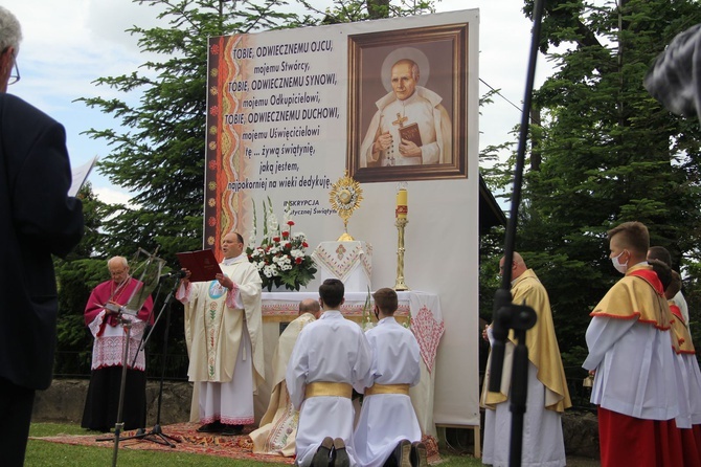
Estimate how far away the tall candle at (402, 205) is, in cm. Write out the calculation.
Edges: (402, 188), (401, 218)
Actual size ≈ 37.3 cm
Apparent size = √((402 − 401)² + (218 − 188)²) = 30 px
Focal length ≈ 860 px
Distance = focal length × actual size ÷ apparent size = 860 × 37.3 ÷ 30 = 1069.3 cm
